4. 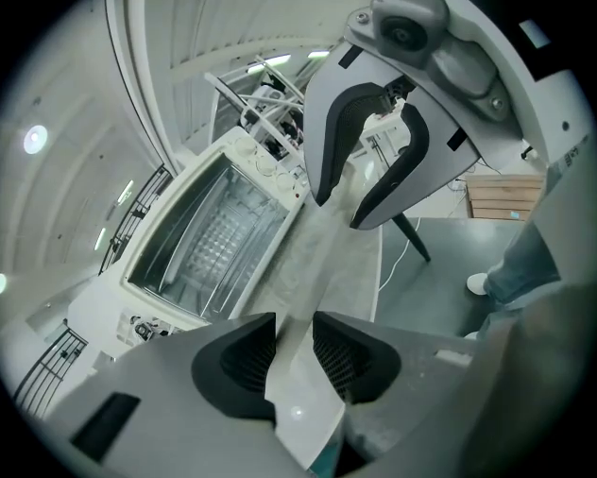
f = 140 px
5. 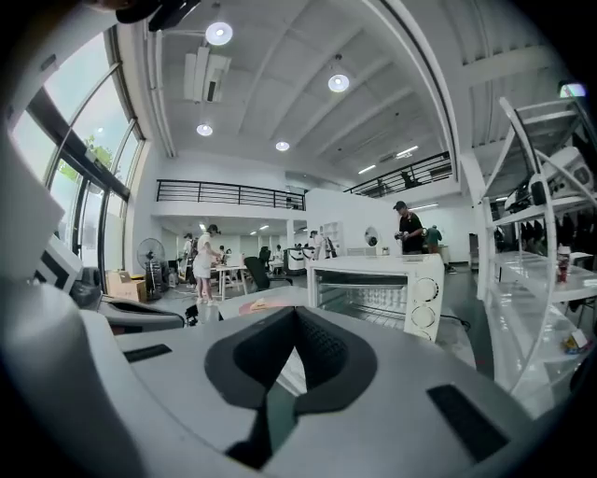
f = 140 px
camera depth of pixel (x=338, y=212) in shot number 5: 183.1 inches
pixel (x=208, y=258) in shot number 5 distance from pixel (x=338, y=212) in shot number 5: 158.1 inches
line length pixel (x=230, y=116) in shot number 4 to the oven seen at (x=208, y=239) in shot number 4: 61.8 inches
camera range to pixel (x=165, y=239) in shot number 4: 8.6 inches
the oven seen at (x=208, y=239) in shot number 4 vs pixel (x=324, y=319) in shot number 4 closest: pixel (x=324, y=319) in shot number 4
